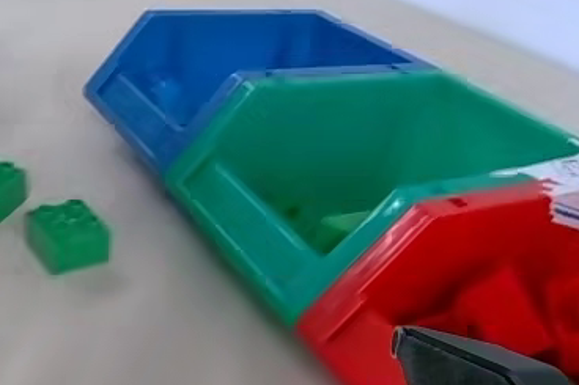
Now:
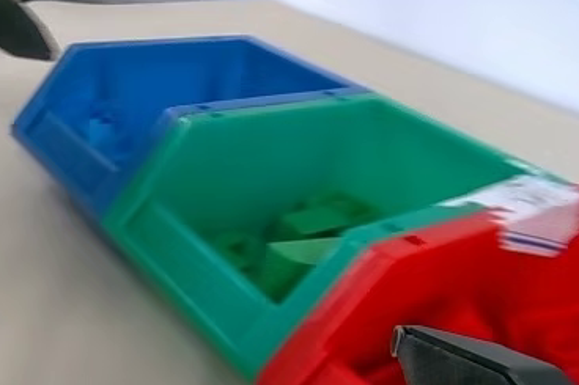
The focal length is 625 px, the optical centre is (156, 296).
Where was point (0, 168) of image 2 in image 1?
[73, 127]
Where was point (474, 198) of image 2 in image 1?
[525, 170]
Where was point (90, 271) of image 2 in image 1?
[150, 223]
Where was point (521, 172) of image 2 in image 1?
out of view
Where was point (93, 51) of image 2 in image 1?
[167, 17]
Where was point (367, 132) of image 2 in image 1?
[428, 107]
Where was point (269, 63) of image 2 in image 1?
[338, 37]
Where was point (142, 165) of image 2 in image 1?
[205, 125]
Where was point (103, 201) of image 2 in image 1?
[166, 158]
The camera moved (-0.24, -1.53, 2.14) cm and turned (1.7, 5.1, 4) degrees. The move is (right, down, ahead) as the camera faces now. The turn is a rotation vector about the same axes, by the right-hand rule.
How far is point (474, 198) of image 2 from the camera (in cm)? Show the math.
Same point in image 1: (525, 170)
Lens distortion: small
Without the rotation = (525, 170) rotated by (-1.7, -5.1, -4) degrees = (443, 172)
Shift in x = 443 - 474 = -31 px
Pixels from centre = 443 - 156 = 287 px
Depth = (focal length * move right - pixels from centre * move ahead) / shift = (625 * (-0.24) - 287 * 2.14) / (-31) = (-150 - 614.18) / (-31) = -764.18 / (-31) = 24.7 cm
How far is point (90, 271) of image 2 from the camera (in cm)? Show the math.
Same point in image 1: (150, 223)
Lens distortion: small
Without the rotation = (150, 223) rotated by (-1.7, -5.1, -4) degrees = (90, 244)
Shift in y = 244 - 271 = -27 px
Pixels from centre = 244 - 296 = -52 px
Depth = (focal length * move down - pixels from centre * move ahead) / shift = (625 * (-1.53) - (-52) * 2.14) / (-27) = (-956.25 - (-111.28)) / (-27) = -844.97 / (-27) = 31.3 cm
